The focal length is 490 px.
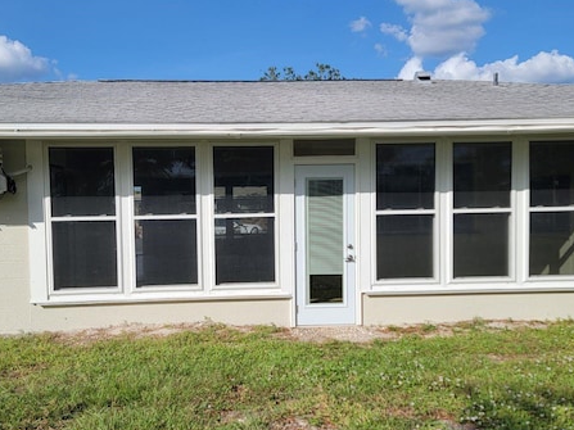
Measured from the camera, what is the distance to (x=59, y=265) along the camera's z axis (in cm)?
607

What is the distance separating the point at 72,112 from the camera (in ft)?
19.9

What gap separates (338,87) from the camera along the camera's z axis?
326 inches

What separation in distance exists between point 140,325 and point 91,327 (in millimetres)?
625

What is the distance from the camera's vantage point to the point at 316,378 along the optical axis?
444cm

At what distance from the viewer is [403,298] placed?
649 cm

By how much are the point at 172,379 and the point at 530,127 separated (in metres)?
5.04

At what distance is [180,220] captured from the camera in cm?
625

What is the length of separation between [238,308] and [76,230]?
2.31 metres

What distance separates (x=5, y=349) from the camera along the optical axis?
5.29m

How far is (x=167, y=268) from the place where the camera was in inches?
247

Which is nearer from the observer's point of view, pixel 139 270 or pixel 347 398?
pixel 347 398

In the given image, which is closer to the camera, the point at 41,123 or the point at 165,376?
the point at 165,376

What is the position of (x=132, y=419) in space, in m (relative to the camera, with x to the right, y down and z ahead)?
(-1.14, 1.51, 3.52)

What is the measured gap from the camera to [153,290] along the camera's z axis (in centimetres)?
619

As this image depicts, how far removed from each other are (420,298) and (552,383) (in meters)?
2.28

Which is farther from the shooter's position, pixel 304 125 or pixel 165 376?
pixel 304 125

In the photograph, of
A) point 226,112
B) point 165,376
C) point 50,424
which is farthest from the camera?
point 226,112

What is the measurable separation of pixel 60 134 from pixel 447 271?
5.13 m

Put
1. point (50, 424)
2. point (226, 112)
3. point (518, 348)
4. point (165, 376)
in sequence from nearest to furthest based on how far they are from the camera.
point (50, 424) → point (165, 376) → point (518, 348) → point (226, 112)

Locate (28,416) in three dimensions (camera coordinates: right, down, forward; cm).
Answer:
(-198, 155, 361)

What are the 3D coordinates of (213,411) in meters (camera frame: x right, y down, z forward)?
(-0.57, 1.52, 3.72)

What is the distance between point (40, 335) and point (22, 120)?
8.62ft
